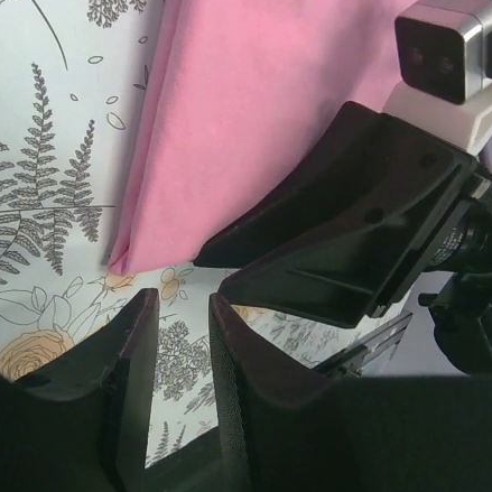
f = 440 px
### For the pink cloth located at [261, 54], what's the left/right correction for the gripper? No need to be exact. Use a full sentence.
Compared with the fingertips, the pink cloth located at [261, 54] sits off to the side by 3 cm to the right.

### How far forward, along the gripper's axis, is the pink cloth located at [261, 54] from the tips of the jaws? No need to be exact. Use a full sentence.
The forward offset of the pink cloth located at [261, 54] from the gripper's fingertips along the tool axis is 10 cm.

